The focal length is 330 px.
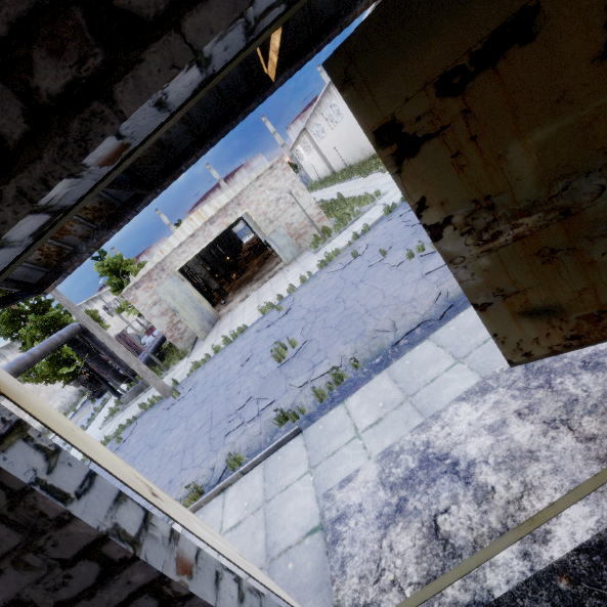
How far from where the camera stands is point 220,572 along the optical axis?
2.35 m

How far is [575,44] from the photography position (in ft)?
7.95

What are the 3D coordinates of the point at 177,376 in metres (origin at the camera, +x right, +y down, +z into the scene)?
(-6.46, 3.74, 16.48)

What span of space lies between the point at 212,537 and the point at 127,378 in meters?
19.0

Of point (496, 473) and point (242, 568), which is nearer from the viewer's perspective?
point (242, 568)

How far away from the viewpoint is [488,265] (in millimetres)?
3418

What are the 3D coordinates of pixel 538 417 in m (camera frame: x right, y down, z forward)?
(2.51, 1.22, 3.55)

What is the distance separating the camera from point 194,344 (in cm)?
1983

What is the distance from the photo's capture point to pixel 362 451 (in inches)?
197

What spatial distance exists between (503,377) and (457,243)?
2.20 metres

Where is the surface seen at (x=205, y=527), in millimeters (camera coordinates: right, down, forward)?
(-1194, 2718, 3858)

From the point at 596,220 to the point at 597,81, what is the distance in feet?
3.59

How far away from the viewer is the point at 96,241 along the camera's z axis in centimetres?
299

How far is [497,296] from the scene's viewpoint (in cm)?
357

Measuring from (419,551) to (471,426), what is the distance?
159 cm

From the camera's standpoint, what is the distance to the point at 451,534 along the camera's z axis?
3074 mm

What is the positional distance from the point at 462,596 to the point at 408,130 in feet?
12.9

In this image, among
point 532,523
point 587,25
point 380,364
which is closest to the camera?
point 587,25

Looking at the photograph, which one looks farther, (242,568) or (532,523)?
(532,523)

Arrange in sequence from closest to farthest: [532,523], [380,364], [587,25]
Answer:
[587,25]
[532,523]
[380,364]

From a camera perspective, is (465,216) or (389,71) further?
(465,216)

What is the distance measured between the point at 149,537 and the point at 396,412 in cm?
399

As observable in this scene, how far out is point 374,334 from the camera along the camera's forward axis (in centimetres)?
746
